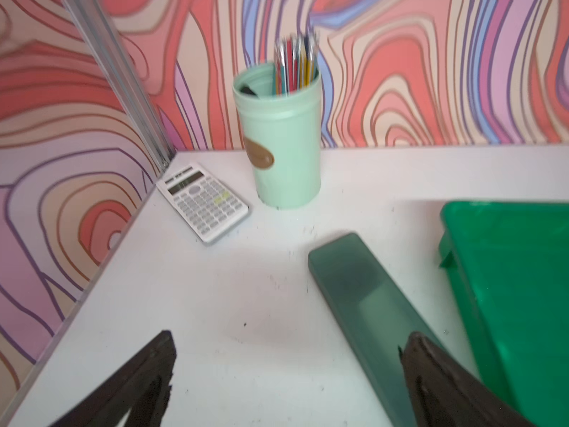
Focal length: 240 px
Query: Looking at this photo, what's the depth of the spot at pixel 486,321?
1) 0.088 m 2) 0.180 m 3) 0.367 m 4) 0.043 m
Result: 2
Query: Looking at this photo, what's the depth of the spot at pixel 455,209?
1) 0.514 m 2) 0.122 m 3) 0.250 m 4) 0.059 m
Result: 3
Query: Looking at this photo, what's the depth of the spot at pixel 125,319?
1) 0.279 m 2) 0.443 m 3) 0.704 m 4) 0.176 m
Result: 1
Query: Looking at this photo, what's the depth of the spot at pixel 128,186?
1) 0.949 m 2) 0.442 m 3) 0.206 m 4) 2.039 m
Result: 2
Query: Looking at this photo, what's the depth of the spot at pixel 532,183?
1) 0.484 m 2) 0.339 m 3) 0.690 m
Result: 2
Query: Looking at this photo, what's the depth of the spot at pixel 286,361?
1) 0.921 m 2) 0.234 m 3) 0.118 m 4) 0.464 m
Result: 2
